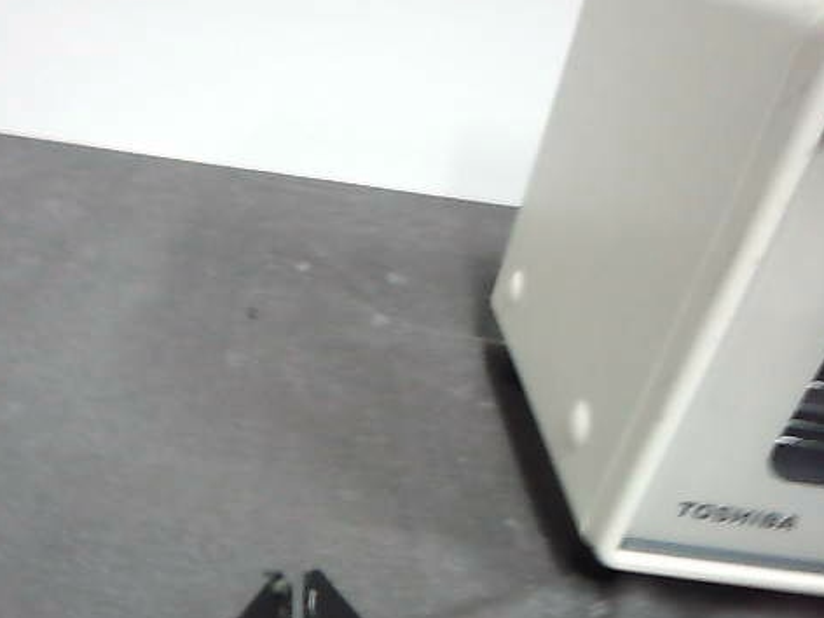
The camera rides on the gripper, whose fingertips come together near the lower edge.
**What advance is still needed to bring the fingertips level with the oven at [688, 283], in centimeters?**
12.7

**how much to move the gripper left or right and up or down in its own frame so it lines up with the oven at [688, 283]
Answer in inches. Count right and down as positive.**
[4.5, -0.9]

